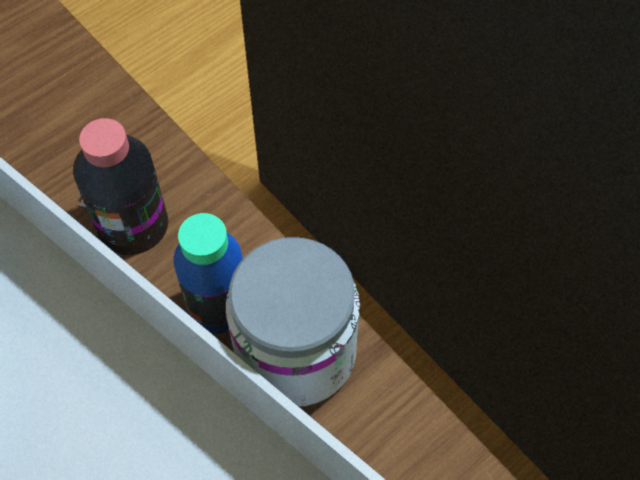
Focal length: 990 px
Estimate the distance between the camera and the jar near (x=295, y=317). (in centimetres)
about 60.1 cm
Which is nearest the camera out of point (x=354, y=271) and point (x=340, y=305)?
point (x=340, y=305)
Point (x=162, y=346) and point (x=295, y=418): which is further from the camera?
point (x=162, y=346)
